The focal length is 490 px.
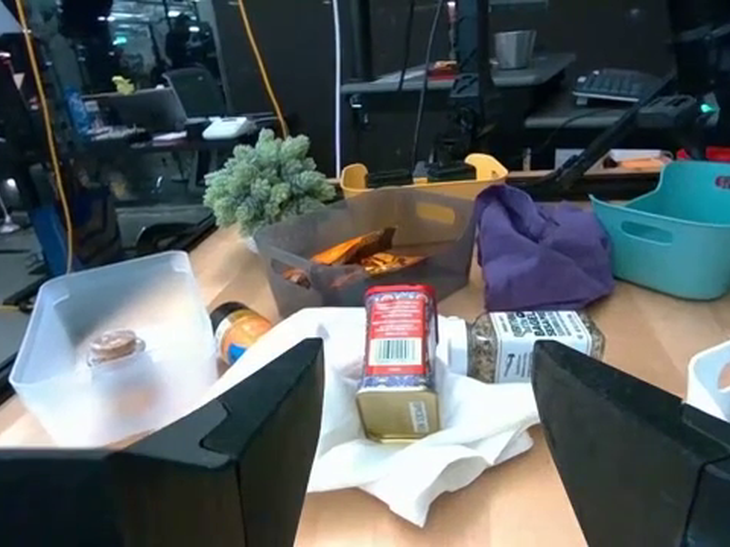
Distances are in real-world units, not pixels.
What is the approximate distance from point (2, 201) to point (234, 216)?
151.48 inches

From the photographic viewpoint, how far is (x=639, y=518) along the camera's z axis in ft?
0.224

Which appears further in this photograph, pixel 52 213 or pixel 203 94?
pixel 203 94

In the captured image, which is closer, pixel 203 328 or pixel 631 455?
pixel 631 455

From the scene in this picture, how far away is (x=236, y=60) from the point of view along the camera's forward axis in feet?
9.057

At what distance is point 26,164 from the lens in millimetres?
2243

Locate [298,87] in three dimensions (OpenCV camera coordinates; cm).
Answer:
(-34.5, -97.3, 258.5)

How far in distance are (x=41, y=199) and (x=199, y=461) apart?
3.018 metres

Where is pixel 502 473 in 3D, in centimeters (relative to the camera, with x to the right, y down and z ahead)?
(8.3, 12.0, 29.2)

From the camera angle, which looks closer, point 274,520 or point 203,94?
point 274,520

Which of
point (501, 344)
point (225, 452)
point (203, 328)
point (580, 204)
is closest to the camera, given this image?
point (225, 452)

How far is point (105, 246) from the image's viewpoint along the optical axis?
9.680 feet

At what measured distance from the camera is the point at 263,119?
7.993ft

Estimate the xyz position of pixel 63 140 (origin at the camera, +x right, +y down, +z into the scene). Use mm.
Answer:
(-1360, -599, 2229)

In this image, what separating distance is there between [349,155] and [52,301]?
2.912 ft

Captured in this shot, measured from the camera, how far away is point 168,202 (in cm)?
368.8

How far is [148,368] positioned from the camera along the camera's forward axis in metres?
0.335

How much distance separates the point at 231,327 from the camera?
0.393 metres

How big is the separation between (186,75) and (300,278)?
8.891ft

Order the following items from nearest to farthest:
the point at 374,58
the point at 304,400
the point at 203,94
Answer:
the point at 304,400
the point at 374,58
the point at 203,94

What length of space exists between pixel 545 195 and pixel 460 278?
1.037ft

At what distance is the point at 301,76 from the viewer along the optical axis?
8.402 ft

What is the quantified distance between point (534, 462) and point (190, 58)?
355.7cm
